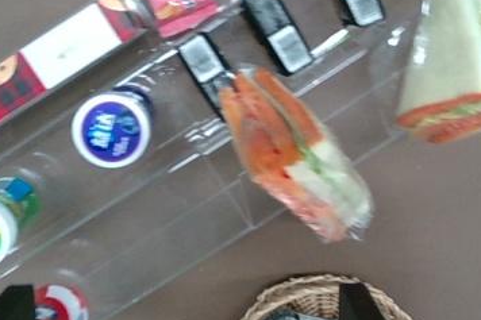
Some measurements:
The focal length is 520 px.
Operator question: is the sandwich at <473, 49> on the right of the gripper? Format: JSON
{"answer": true}

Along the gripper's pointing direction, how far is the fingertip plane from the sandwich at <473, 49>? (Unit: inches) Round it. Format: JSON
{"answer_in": 7}

